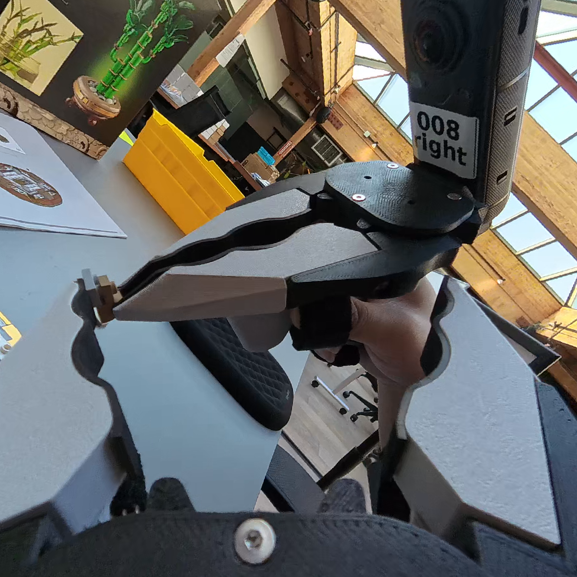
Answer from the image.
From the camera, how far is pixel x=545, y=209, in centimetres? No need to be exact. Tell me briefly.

Roughly 407 centimeters.

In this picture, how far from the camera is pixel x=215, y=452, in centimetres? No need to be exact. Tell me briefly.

25 centimeters.

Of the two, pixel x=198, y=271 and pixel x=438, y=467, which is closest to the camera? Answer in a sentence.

That's pixel x=438, y=467.

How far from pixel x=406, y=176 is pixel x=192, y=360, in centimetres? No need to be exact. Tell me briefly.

Somewhere around 24 centimeters.

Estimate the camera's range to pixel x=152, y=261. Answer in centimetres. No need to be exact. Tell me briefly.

Estimated at 13 centimeters.

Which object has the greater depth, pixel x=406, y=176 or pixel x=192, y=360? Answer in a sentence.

It's pixel x=192, y=360.

